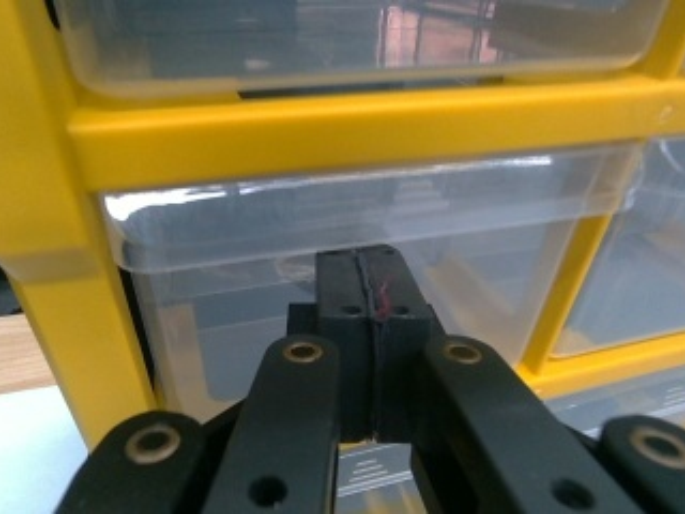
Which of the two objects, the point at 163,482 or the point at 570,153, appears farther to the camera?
the point at 570,153

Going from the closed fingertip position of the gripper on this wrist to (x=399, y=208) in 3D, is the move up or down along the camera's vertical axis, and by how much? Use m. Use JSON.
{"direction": "up", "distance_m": 0.018}

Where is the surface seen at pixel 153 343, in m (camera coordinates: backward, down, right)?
(-0.104, 0.020, -0.044)

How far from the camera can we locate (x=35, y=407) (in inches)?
10.53

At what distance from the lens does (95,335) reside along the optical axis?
0.290ft

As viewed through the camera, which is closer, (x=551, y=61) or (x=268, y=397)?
(x=268, y=397)

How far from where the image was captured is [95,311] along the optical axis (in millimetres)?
85

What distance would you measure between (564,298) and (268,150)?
10.4 centimetres

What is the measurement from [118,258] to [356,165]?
49mm

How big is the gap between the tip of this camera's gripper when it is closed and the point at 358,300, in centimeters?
2.5

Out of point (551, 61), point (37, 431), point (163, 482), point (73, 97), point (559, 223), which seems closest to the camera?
point (163, 482)

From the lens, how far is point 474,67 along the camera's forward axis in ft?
0.297

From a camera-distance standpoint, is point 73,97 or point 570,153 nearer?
point 73,97

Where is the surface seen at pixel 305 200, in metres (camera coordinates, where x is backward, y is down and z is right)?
(-0.093, -0.011, -0.008)

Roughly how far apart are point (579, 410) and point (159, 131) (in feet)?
0.571

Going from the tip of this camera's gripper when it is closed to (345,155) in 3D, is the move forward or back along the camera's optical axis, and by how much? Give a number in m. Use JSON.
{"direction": "back", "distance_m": 0.028}

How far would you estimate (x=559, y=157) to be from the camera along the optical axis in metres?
0.107

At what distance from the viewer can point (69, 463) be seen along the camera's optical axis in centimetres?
24.3

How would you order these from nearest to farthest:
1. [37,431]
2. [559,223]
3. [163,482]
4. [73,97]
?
[163,482] < [73,97] < [559,223] < [37,431]

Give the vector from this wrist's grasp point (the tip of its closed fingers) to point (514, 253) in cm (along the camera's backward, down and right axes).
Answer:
(-1.2, -0.8, 4.4)

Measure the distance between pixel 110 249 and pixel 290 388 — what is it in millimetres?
45

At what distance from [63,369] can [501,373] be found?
0.083 meters

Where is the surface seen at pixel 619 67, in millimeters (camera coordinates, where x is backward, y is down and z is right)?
(-103, -40, 59)

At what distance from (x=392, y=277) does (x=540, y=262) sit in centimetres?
6.4

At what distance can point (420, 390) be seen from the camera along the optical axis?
0.078m

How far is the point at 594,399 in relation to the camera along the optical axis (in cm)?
17.6

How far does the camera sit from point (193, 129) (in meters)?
0.074
